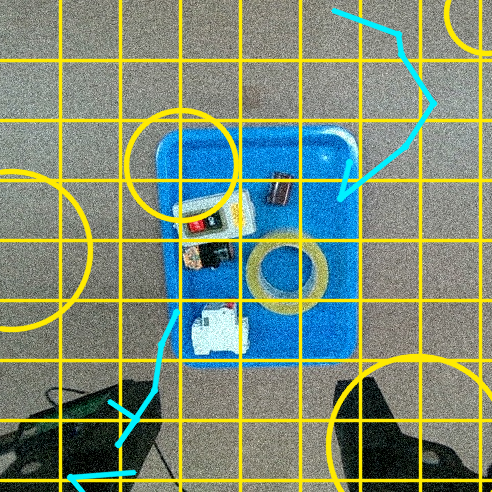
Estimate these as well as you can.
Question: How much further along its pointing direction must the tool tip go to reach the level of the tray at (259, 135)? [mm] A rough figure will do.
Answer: 361 mm

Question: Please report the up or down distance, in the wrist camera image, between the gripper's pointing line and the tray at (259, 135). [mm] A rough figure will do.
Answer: up 178 mm

